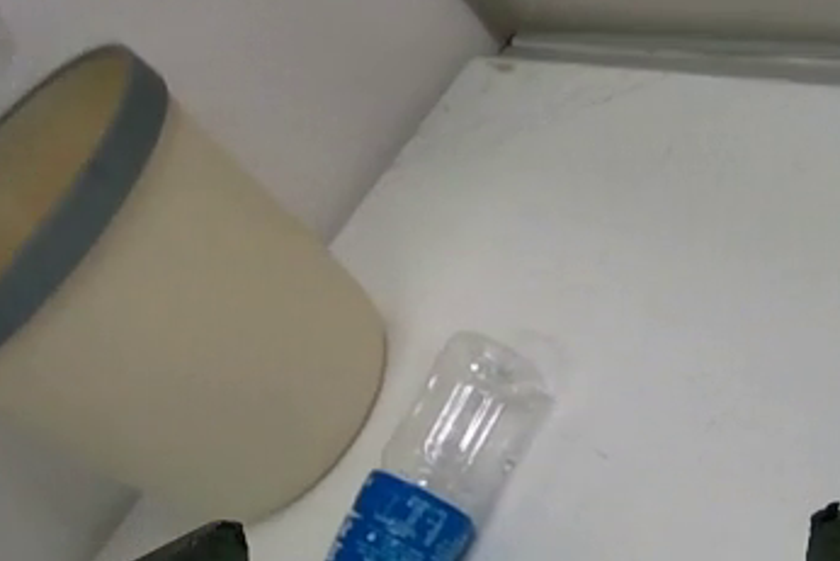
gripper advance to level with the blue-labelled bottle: 0.205m
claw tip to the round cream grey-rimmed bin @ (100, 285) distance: 0.440m
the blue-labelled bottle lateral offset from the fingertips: Left by 0.073m
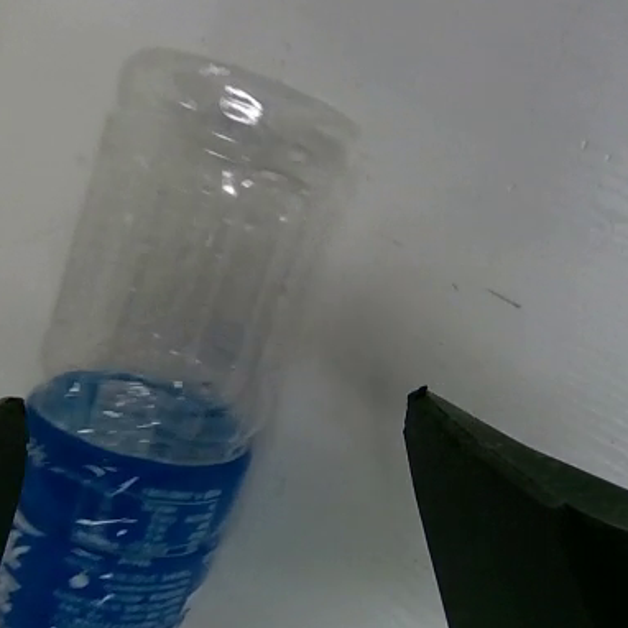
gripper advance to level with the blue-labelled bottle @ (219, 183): 0.087m
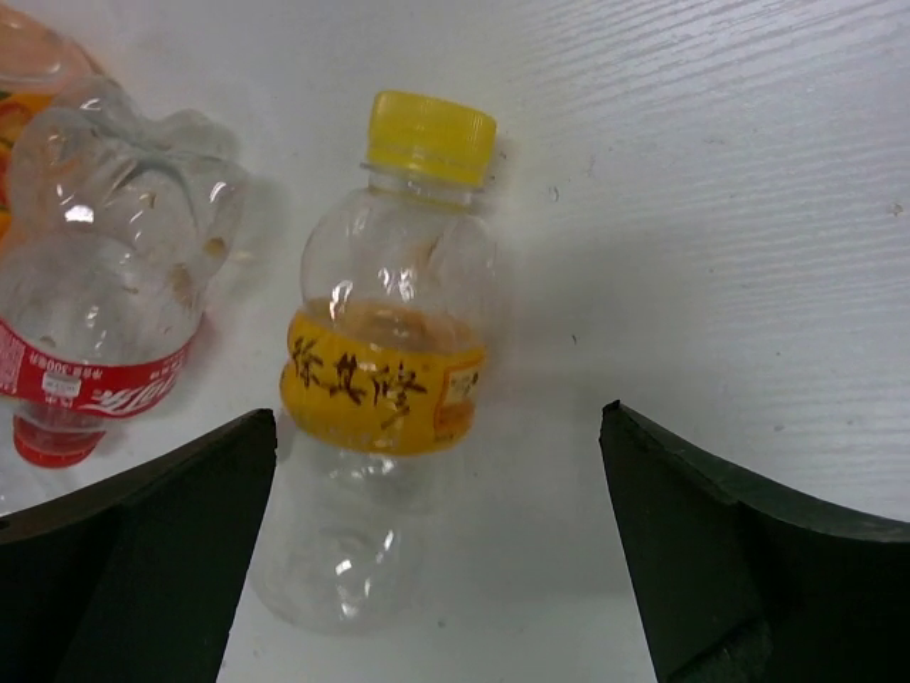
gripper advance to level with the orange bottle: 0.100m
